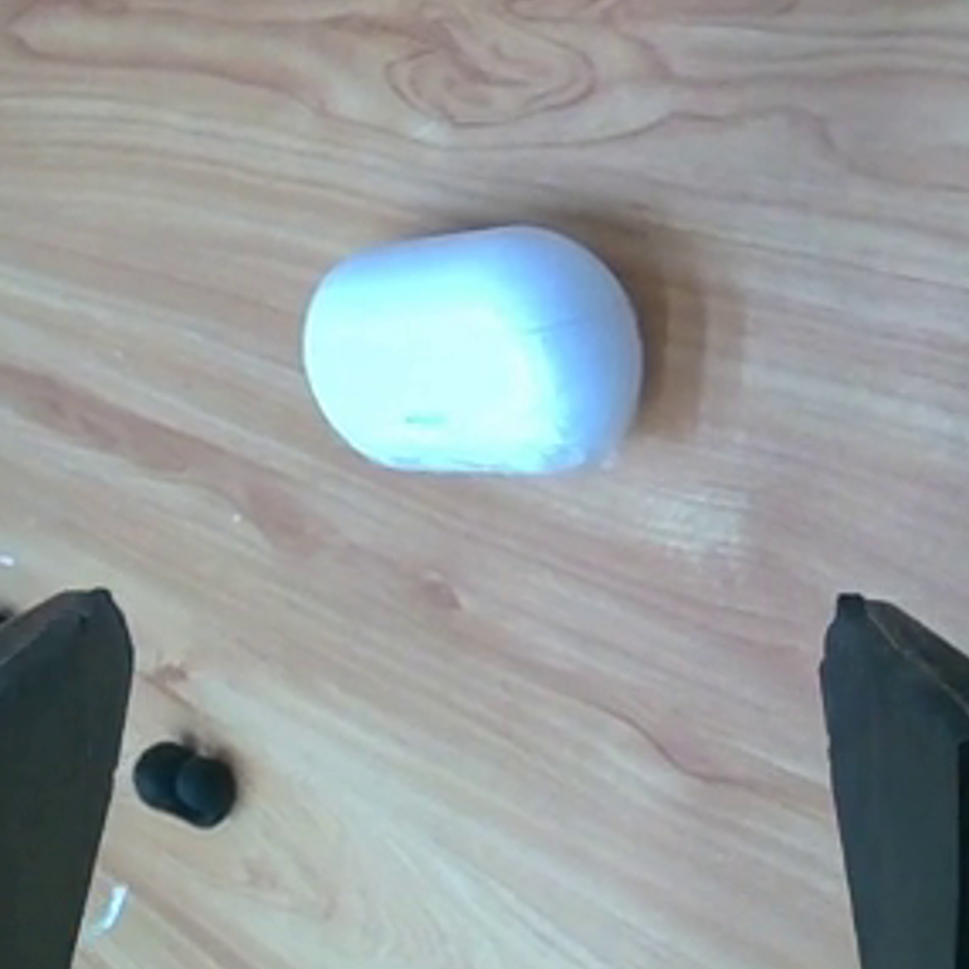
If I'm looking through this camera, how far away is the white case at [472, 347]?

About 22 cm.

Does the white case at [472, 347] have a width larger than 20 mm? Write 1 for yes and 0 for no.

1

